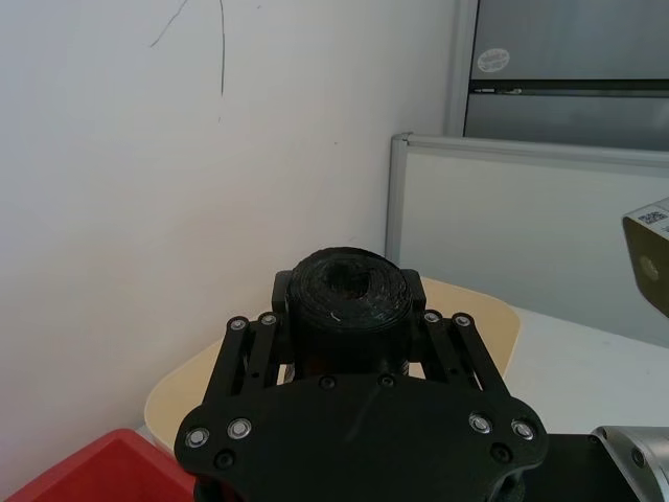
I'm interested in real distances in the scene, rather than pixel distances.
The Euclidean distance from the spot at <329, 176> to the spot at <318, 299> measures 50 cm.
Looking at the spot at <63, 246> and the spot at <639, 61>, the camera sits closer to the spot at <63, 246>.
A string stretched from the spot at <273, 153> to the spot at <517, 460> would measure 46 cm.
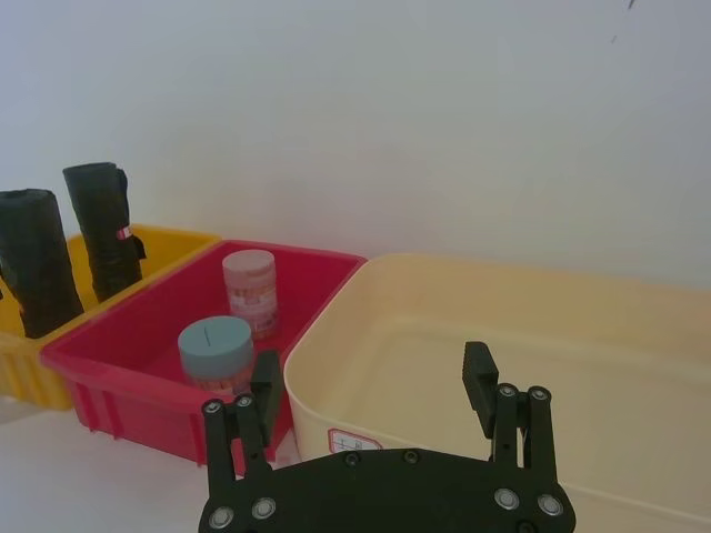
The Euclidean distance from the spot at <53, 391> to the spot at <286, 34> measures 39 cm.
Looking at the spot at <331, 97> and the spot at <337, 338>, the camera sits closer to the spot at <337, 338>.
A string stretched from the spot at <337, 338> to the spot at <331, 97> would measure 26 cm.
